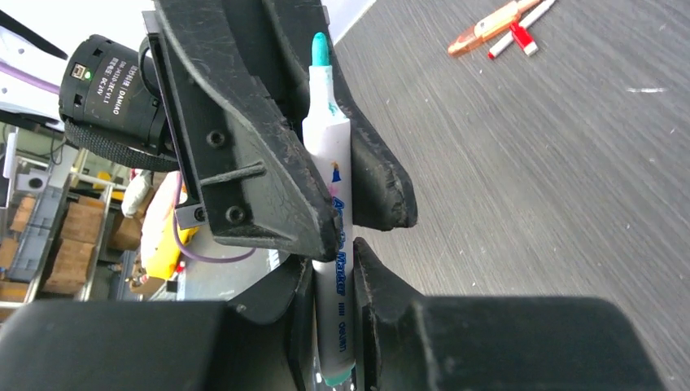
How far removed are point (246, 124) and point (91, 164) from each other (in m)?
5.281

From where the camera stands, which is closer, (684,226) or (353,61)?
(684,226)

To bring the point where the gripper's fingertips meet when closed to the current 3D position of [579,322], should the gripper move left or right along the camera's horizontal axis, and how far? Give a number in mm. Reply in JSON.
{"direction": "right", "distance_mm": 25}

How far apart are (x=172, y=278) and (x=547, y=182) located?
2.815 ft

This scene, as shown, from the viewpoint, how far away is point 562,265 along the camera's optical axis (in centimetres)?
28.8

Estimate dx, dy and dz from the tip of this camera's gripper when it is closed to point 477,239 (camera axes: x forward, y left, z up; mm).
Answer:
(199, -138, -22)

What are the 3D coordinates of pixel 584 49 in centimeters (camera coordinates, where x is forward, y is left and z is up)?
(32.4, -22.7, 14.0)

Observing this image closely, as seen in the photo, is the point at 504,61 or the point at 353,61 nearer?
the point at 504,61

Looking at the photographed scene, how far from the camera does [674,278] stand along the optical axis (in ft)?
0.781

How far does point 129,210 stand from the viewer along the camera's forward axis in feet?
11.264

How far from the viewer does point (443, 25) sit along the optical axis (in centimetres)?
46.7

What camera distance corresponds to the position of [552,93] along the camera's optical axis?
0.335 meters

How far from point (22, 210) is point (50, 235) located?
0.334 m

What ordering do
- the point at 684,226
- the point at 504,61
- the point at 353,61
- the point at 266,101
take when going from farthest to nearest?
1. the point at 353,61
2. the point at 504,61
3. the point at 684,226
4. the point at 266,101

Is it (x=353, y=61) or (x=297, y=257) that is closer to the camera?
(x=297, y=257)

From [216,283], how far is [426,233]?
49.6 cm

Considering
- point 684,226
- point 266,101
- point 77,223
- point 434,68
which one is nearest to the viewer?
point 266,101

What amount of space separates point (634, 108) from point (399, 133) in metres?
0.247

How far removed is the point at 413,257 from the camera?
0.397 m

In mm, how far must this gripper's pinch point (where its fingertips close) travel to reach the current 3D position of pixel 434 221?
263

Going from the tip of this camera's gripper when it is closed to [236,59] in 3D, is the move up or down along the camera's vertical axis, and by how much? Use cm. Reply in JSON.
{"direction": "up", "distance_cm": 6.3}

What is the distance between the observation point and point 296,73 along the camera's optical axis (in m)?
0.123

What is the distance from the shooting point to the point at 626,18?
1.006ft

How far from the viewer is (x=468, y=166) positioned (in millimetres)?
379

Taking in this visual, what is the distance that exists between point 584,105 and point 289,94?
11.85 inches

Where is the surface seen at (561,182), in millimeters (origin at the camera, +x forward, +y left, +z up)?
(306, -194, 15)

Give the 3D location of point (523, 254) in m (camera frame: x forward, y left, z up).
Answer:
(0.312, -0.163, -0.049)
